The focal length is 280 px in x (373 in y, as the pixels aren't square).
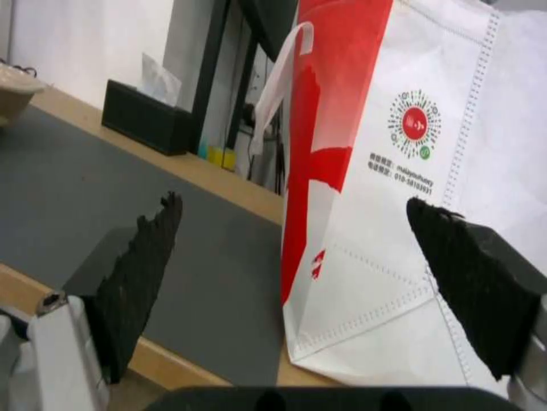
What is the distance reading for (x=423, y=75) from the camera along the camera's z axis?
234mm

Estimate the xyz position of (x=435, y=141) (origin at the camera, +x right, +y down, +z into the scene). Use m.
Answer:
(0.139, -0.040, 0.237)

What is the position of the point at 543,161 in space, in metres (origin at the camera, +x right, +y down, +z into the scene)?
(0.226, -0.027, 0.228)

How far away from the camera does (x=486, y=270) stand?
0.083 meters

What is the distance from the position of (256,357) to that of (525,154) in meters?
0.269

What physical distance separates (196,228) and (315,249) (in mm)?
236

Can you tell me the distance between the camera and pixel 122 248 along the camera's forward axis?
0.281 feet

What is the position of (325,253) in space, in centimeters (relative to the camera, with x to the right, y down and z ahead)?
(4.7, 3.4, 25.6)

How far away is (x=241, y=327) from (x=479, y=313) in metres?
0.232

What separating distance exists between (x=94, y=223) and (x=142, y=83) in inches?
20.96

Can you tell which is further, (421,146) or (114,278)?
(421,146)

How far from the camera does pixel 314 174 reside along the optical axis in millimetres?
256

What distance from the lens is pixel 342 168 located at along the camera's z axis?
0.795ft

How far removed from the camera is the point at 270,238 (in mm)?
511

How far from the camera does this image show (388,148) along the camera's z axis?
0.791 ft

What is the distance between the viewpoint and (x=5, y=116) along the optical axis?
444mm

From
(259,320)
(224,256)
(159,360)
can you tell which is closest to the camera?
(159,360)

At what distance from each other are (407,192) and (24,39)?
1.269 meters

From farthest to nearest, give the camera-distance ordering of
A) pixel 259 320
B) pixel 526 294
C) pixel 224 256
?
pixel 224 256 > pixel 259 320 > pixel 526 294

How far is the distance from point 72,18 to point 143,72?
0.378 metres

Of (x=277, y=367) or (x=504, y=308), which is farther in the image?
(x=277, y=367)

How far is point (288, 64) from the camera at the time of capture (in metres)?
0.314

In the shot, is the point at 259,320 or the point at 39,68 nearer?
the point at 259,320
